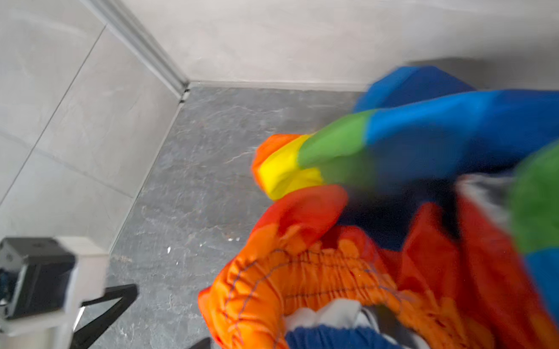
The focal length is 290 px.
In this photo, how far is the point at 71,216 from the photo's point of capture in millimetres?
558

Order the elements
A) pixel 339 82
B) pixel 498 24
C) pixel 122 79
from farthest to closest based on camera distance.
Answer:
1. pixel 122 79
2. pixel 339 82
3. pixel 498 24

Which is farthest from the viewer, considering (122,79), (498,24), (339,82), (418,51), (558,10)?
(122,79)

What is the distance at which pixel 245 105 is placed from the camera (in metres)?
0.554

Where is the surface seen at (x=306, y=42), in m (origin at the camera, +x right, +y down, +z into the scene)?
(0.038, -0.181, 0.437)

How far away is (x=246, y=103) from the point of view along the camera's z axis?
555 millimetres

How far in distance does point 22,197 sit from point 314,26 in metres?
0.561

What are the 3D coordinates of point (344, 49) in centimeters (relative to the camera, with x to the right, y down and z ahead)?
(8.9, -16.1, 41.5)

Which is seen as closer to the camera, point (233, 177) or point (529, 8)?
point (529, 8)

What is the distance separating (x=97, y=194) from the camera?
592mm

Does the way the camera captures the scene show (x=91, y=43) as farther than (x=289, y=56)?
Yes

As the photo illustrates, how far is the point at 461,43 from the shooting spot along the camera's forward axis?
0.334 m

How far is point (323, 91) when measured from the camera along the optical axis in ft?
1.598

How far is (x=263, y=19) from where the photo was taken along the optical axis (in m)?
0.439

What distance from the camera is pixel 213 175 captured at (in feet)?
1.688

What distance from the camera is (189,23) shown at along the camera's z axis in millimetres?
520

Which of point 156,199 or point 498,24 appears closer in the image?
point 498,24

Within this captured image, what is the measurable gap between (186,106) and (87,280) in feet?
1.733

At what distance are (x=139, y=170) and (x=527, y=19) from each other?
689mm

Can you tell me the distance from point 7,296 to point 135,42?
58.7 centimetres

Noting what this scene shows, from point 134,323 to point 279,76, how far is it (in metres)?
0.477

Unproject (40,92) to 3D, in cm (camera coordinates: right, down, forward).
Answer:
(-41.7, -13.4, 48.7)

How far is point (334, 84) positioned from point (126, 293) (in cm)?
40.2
